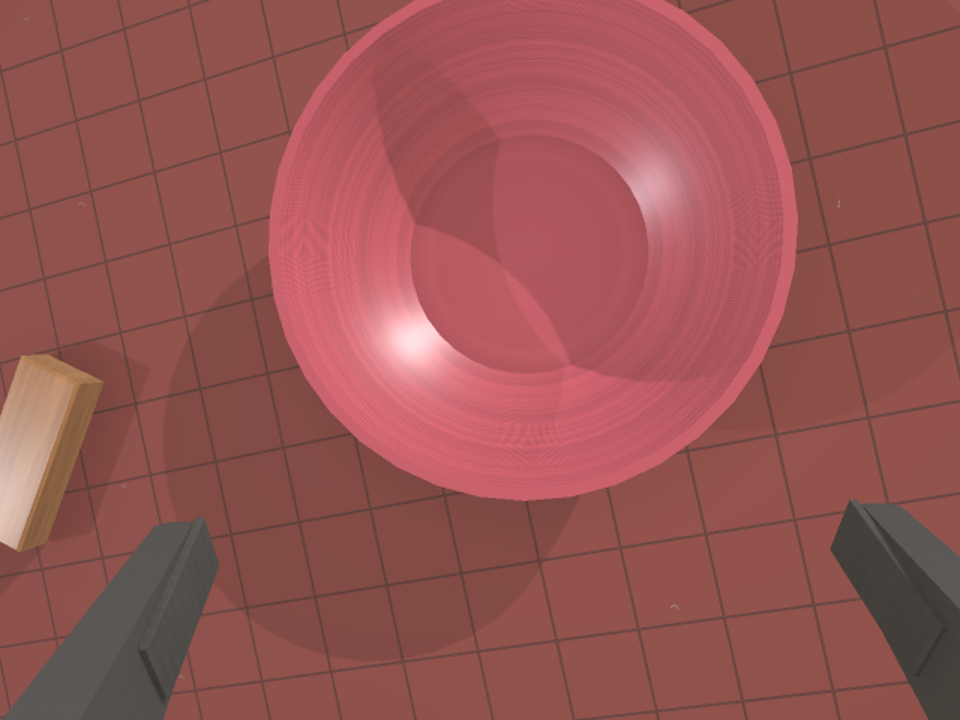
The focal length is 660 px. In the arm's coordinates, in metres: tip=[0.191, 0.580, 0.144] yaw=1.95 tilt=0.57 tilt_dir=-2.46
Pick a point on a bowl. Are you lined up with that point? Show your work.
Bowl: at (533, 240)
Spot straight below the gripper: (558, 430)
Gap right in the image ≈ -0.006 m
Gap up in the image ≈ 0.054 m
Image right, in the arm's axes = (cos(yaw), sin(yaw)) = (cos(1.95), sin(1.95)) = (-0.370, 0.929)
Image up, in the arm's axes = (-sin(yaw), cos(yaw)) = (-0.929, -0.370)
Move = gap right × image right + gap up × image up = -0.006 × (-0.370, 0.929) + 0.054 × (-0.929, -0.370) = (-0.048, -0.026) m
Goal = tip + move = (0.191, 0.580) + (-0.048, -0.026) = (0.143, 0.554) m
Length of the move = √((-0.048)² + (-0.026)²) = 0.055 m
Lined up (within 0.02 m)? 0.055 ≥ 0.02, so no
